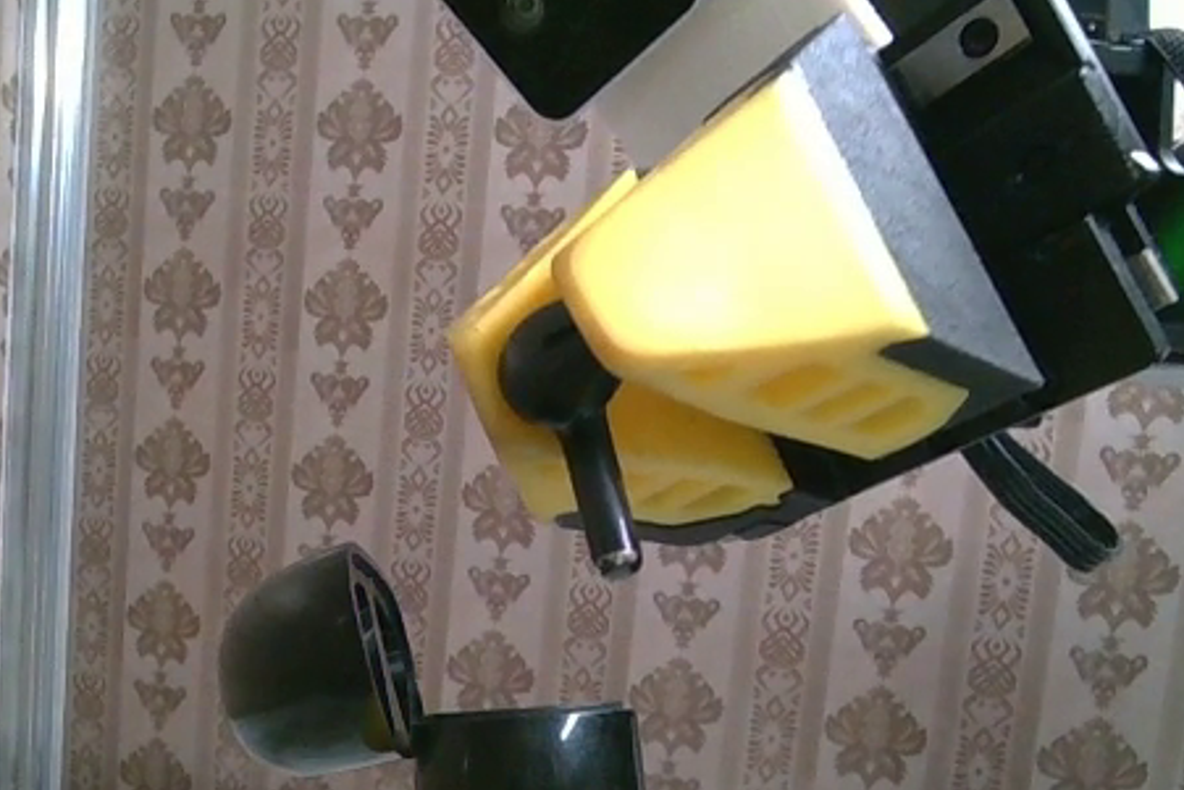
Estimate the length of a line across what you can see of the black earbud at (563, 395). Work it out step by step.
Actual size ≈ 2.7 cm
Opposite edges: (524, 322), (632, 520)
Size in pixels = √((632 - 524)² + (520 - 322)²) = 226 px
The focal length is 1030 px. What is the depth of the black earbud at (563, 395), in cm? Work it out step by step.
Depth = focal length × actual size / size in pixels = 1030 × 2.7 / 226 = 12.3 cm
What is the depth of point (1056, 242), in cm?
15.0
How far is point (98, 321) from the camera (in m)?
0.84
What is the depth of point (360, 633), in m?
0.09
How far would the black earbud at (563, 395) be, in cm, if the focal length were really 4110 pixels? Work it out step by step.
Depth = focal length × actual size / size in pixels = 4110 × 2.7 / 226 = 49.1 cm
